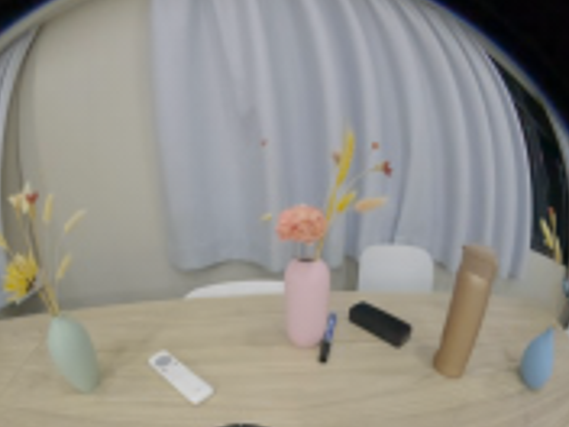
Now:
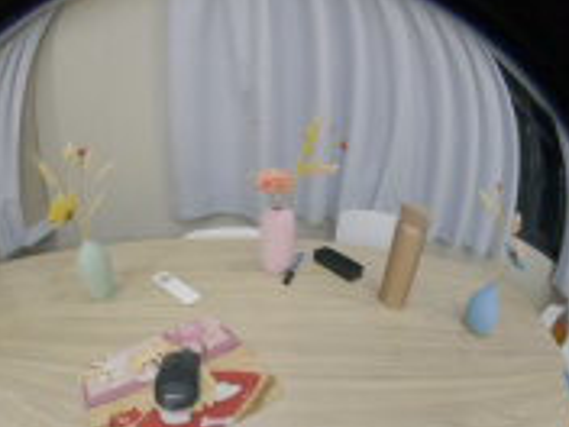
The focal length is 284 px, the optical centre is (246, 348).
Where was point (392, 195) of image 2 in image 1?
[414, 225]
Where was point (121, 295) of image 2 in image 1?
[109, 385]
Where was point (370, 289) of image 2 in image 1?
[422, 355]
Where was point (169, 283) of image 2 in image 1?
[170, 369]
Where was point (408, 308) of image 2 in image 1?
[467, 375]
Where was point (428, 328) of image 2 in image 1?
[491, 397]
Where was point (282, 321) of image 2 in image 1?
[327, 423]
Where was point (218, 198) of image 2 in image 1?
[223, 245]
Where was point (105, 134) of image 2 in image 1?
[91, 174]
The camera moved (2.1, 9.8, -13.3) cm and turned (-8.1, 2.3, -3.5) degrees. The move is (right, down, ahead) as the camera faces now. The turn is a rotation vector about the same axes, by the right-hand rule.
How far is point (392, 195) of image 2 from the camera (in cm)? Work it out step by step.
Same point in image 1: (414, 225)
Lens distortion: too large to triangulate
Depth by eye ≈ 94.9 cm
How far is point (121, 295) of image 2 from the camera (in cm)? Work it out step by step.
Same point in image 1: (109, 385)
Lens distortion: too large to triangulate
Depth by eye ≈ 55.5 cm
